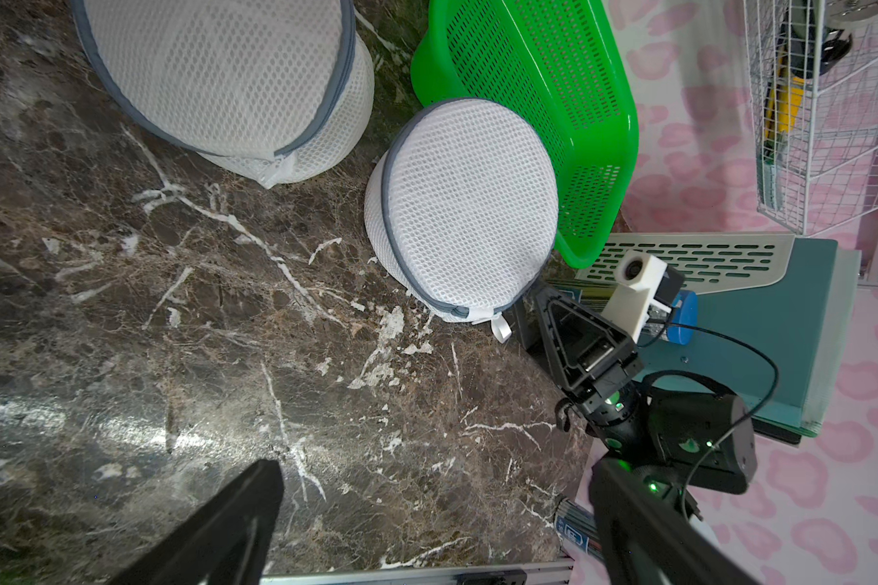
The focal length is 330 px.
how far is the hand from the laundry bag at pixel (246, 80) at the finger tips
roughly 224mm
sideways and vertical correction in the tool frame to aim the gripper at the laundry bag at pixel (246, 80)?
left 111mm and up 106mm
